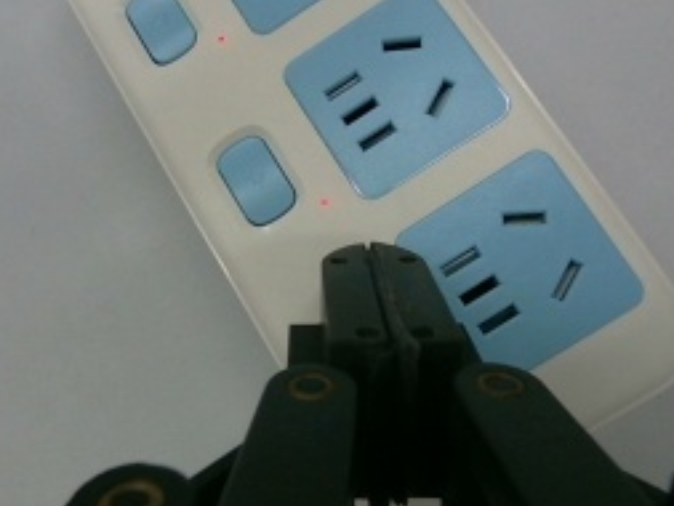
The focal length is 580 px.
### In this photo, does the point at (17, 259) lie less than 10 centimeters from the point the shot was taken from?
No

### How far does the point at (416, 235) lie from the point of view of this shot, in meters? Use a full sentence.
The z-distance from the camera to the point at (416, 235) is 0.111 meters.

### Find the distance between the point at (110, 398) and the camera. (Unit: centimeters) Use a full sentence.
Looking through the camera, the point at (110, 398) is about 14.6 centimeters away.

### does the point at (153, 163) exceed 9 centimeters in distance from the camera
Yes

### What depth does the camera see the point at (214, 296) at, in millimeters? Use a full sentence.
Measured from the camera, the point at (214, 296) is 146 millimeters away.

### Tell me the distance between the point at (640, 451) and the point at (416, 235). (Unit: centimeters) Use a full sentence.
As the crow flies, the point at (640, 451) to the point at (416, 235) is 7.2 centimeters.

